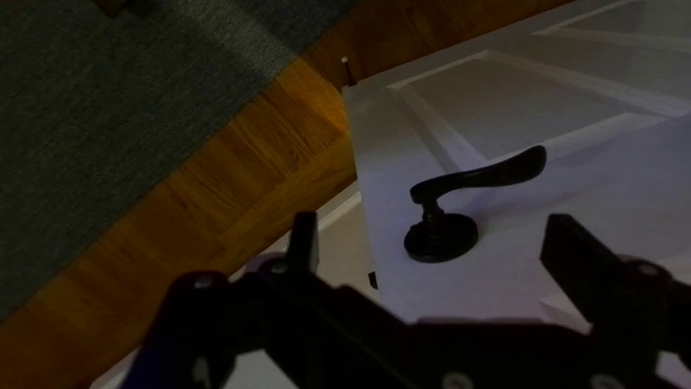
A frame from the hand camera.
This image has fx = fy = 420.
Given the point at (x=367, y=31) and the point at (x=132, y=307), return the one closer to the camera.
Answer:
the point at (x=367, y=31)
Please tell me the depth of the point at (x=293, y=151) as seen from the camera. (Unit: cm) Round it.
Answer:
128 centimetres
Compare the depth of the point at (x=151, y=98) and the point at (x=136, y=307); which is closer to the camera?
Answer:
the point at (x=151, y=98)
I want to know how far the point at (x=136, y=307) is from the point at (x=151, y=98). (Unit: cm) Round it.
Answer:
75 centimetres
From this vantage point, how far off is the point at (x=230, y=181) in cm? Round it.
Answer:
131 centimetres
Report the point-to-point distance between the point at (x=132, y=307) and the point at (x=230, y=181). (Unit: cm) Round it.
Answer:
61 centimetres
